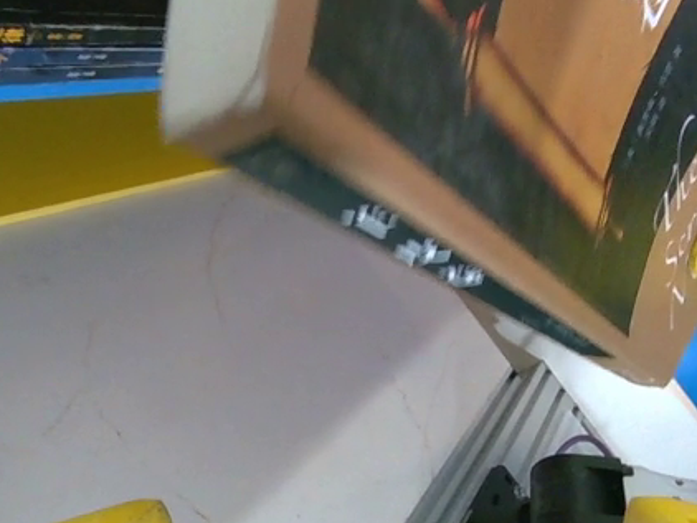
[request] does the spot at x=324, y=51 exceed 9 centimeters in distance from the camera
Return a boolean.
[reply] False
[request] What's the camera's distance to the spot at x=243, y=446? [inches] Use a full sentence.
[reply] Relative to the camera, the spot at x=243, y=446 sits at a depth of 18.4 inches.
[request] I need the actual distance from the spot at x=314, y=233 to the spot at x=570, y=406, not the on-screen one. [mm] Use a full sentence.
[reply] A string stretched from the spot at x=314, y=233 to the spot at x=570, y=406 would measure 407 millimeters.
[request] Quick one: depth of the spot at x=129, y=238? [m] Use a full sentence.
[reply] The distance from the camera to the spot at x=129, y=238 is 0.501 meters.
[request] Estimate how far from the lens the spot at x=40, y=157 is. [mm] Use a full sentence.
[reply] Seen from the camera, the spot at x=40, y=157 lies at a depth of 477 millimeters.
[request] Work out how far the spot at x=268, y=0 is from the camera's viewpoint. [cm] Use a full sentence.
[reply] The z-distance from the camera to the spot at x=268, y=0 is 6.3 centimeters.
